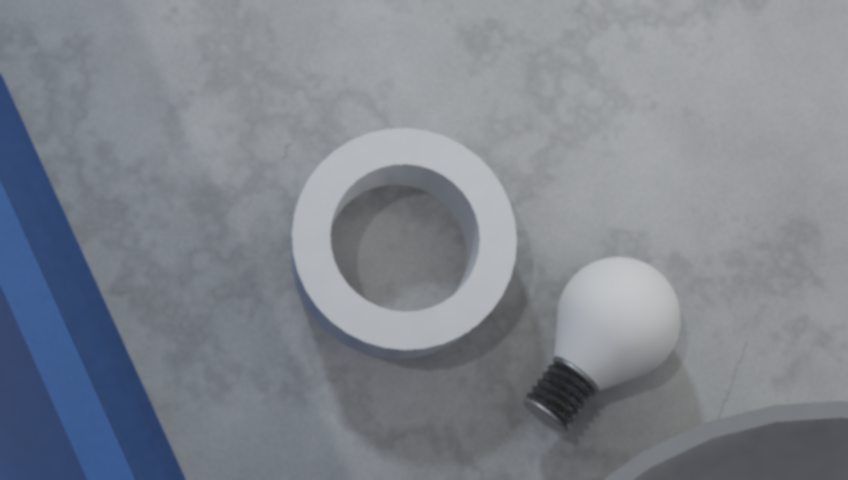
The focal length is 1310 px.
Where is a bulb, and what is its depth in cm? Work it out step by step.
Location: (605, 336)
Endpoints: (561, 295), (623, 381)
Apparent size = sqrt((623 - 561)^2 + (381 - 295)^2) = 106 px
Physical size: about 2.3 cm
Distance = focal length * physical size / apparent size = 1310 * 2.3 / 106 = 28.4 cm
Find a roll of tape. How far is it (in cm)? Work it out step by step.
Location: (428, 174)
Endpoints: (319, 324), (481, 161)
Apparent size = sqrt((481 - 319)^2 + (324 - 161)^2) = 230 px
Physical size: about 5.0 cm
Distance = focal length * physical size / apparent size = 1310 * 5.0 / 230 = 28.5 cm
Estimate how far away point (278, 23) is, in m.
0.303
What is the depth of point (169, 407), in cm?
28.4
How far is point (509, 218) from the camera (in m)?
0.281
